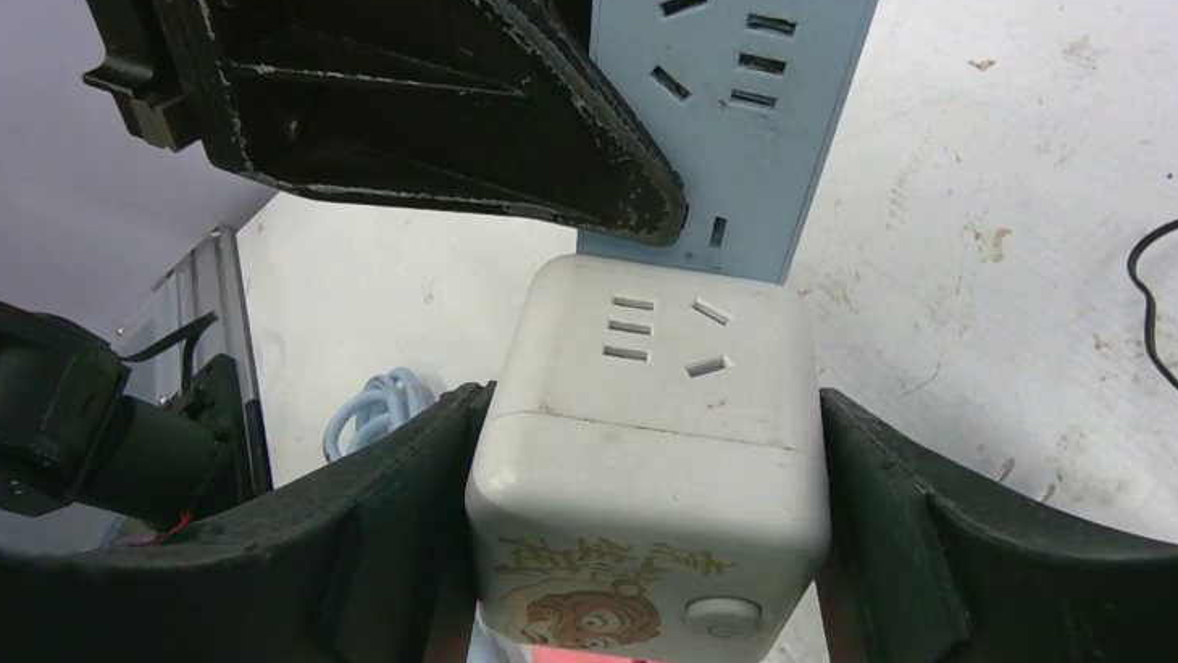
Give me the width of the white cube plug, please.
The breadth of the white cube plug is about 2.1 in.
